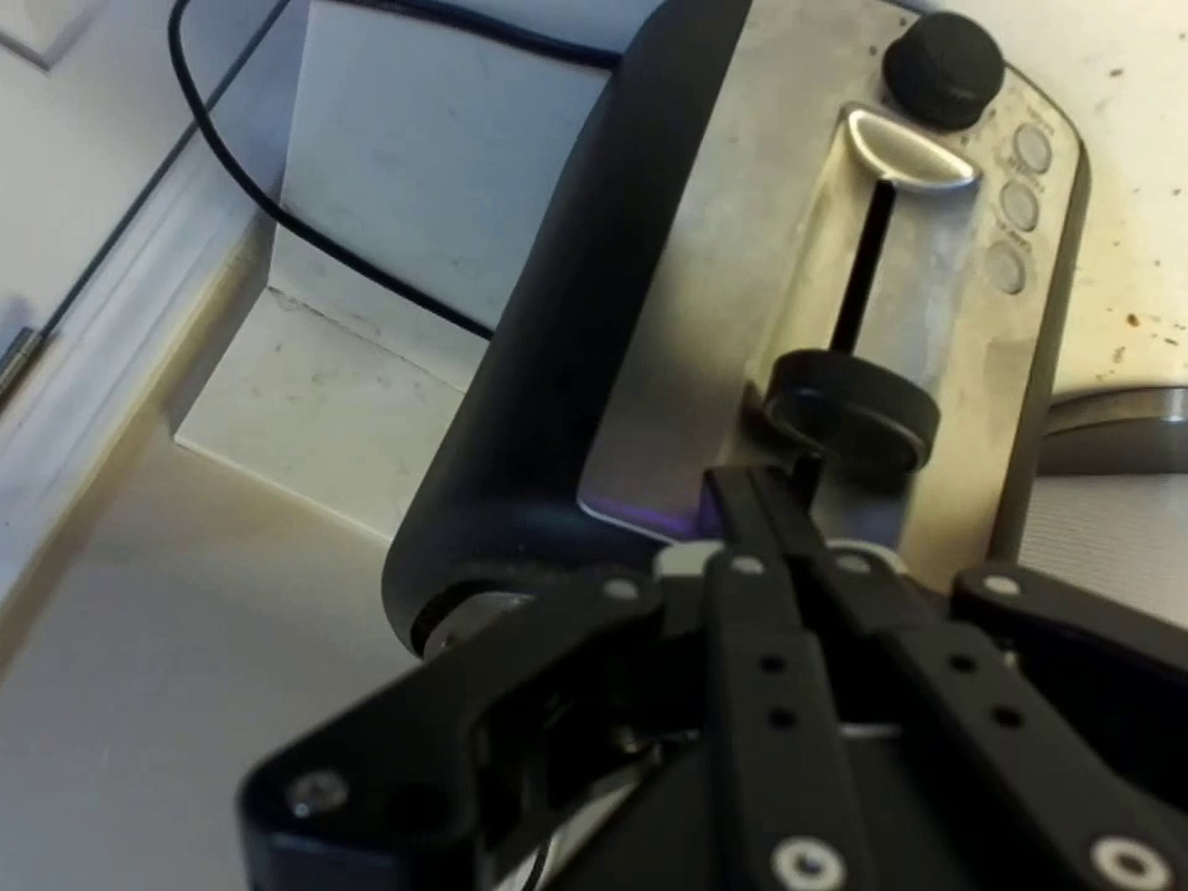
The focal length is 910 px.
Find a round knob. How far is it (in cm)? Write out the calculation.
Location: (845, 406)
Opposite edges: (771, 380), (932, 445)
Apparent span = √((932 − 771)² + (445 − 380)²) = 174 px
Real span ≈ 3.3 cm
Distance = focal length × real span ÷ apparent span = 910 × 3.3 ÷ 174 = 17.3 cm
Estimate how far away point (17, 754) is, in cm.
46.8
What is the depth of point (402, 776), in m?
0.09
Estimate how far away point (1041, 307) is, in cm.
21.9
